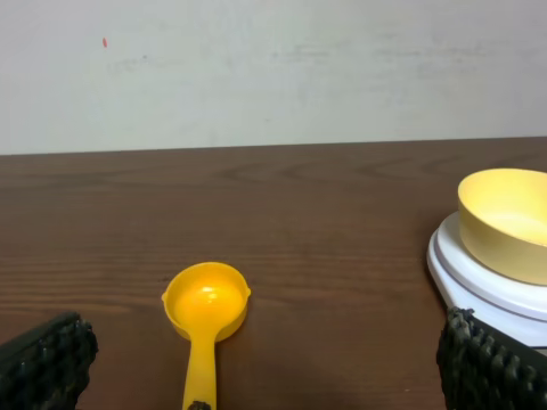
Operator: Turned upside down, would this picture show the bright yellow scoop near (206, 313) on the gripper's left?
Robot: no
Operator: If x were measured rightward from the left edge, which of the white scale near (540, 298) and the image centre would have the higher x, the centre or the object?
Robot: the object
